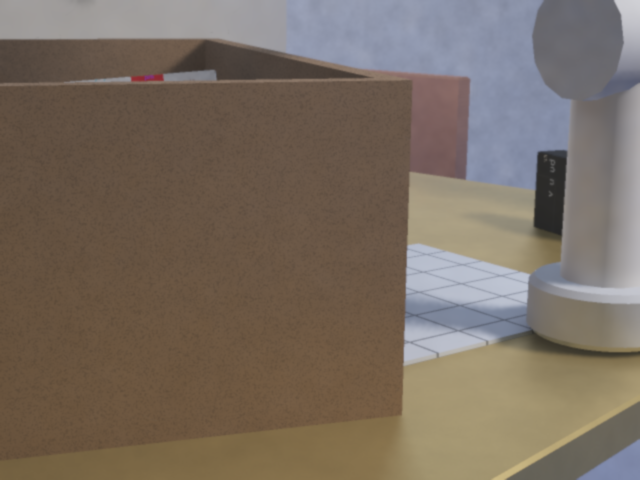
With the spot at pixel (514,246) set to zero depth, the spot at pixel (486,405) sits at -36 cm.
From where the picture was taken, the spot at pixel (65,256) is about 51 cm away.
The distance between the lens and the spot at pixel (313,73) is 64 cm.
